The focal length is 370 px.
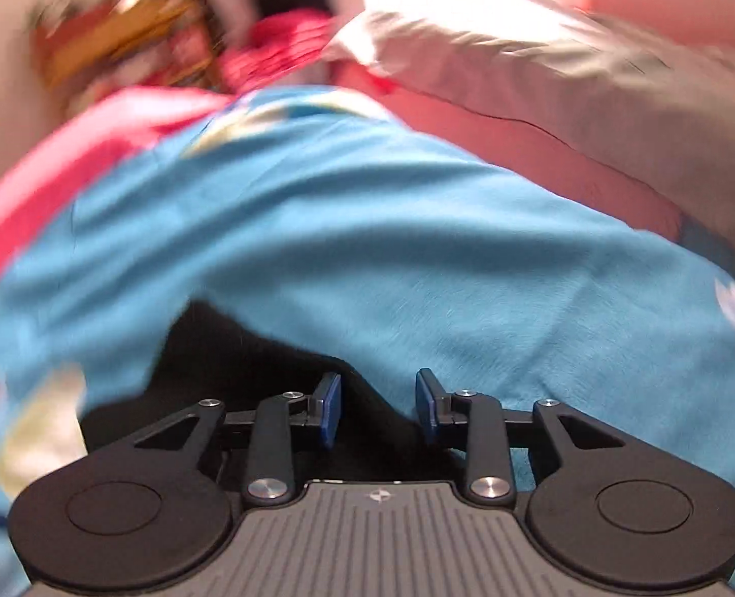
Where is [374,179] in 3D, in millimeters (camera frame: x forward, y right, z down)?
(250, 4, -81)

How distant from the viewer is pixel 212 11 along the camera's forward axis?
4.294 feet

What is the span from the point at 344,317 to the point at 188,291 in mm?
109

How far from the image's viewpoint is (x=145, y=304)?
0.23 m

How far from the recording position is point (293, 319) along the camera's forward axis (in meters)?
0.20

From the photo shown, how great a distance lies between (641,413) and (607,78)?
53.8cm

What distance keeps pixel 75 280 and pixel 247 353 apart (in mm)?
255

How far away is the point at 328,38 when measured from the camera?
1649 mm

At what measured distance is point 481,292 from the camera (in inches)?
7.38

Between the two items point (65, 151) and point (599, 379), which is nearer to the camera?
point (599, 379)

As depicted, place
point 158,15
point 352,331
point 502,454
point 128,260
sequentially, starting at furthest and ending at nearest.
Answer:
1. point 158,15
2. point 128,260
3. point 352,331
4. point 502,454

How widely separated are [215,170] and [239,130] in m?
0.05

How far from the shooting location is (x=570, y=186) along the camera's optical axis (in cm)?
55.1

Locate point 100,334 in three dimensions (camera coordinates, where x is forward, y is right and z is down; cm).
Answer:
(22.9, -19.6, 2.8)

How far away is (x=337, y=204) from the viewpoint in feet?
0.79

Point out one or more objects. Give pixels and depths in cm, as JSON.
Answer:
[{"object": "pants", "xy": [248, 362], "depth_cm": 16.4}]

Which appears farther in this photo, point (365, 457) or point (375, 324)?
point (375, 324)

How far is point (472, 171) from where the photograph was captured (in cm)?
25.2
